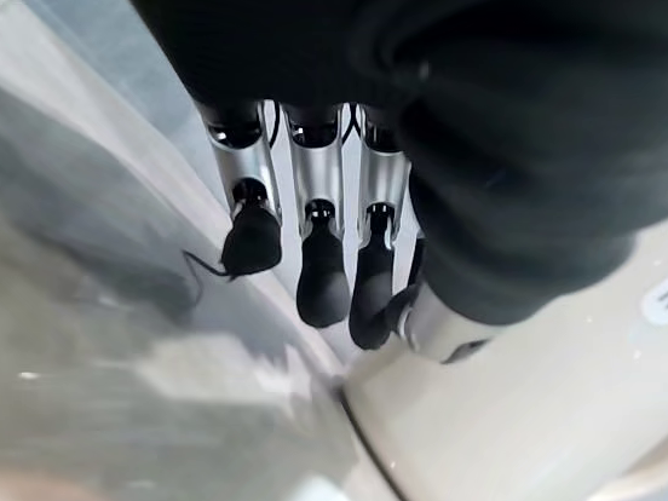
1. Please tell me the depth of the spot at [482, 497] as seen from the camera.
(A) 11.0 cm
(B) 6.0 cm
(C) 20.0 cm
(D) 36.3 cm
A
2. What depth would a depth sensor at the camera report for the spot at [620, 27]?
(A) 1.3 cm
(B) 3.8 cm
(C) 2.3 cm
B
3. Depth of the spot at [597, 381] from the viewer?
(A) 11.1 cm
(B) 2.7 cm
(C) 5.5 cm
A
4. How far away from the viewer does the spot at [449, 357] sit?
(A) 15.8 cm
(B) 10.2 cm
B
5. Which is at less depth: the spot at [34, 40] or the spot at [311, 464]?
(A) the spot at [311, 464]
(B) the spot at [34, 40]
A
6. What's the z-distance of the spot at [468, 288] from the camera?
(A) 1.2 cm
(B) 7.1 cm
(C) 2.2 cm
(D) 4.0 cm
B
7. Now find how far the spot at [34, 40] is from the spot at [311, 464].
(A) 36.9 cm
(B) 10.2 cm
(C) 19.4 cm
C
